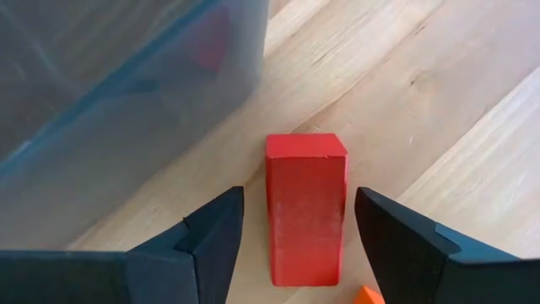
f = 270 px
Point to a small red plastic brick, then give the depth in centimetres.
<305, 207>, 10 centimetres

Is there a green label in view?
Nope

